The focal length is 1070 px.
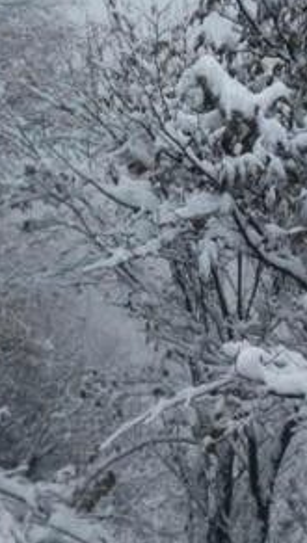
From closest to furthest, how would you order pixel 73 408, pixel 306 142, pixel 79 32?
pixel 306 142
pixel 73 408
pixel 79 32

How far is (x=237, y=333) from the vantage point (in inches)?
263

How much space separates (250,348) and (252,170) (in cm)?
133

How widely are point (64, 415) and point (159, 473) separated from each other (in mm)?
2348

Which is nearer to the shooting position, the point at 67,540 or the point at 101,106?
the point at 67,540

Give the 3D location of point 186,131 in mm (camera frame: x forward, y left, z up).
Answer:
(5601, -175, 735)

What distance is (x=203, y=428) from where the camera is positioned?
20.9 ft

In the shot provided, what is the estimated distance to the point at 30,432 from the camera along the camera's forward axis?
484 inches

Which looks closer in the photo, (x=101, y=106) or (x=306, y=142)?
(x=306, y=142)

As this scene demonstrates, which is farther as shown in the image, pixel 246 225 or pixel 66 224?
pixel 66 224

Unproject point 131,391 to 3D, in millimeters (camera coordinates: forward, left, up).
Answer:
(7778, 162, -872)

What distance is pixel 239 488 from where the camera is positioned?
991cm

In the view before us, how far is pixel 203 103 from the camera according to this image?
5.47m

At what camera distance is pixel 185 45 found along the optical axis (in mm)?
7616

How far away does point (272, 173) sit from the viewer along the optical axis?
530 centimetres

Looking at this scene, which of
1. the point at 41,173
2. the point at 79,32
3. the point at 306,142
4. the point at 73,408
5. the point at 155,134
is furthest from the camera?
the point at 79,32

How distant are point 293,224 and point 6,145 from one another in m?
4.50

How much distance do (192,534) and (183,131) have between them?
3855mm

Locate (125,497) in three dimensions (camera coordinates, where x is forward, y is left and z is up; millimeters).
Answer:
(11800, 308, -2492)

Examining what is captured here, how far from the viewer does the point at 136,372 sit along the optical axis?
891cm

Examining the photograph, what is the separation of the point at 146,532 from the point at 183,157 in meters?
4.87

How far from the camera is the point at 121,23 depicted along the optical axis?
24.6 ft

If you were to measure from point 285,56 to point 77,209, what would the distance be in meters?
1.85
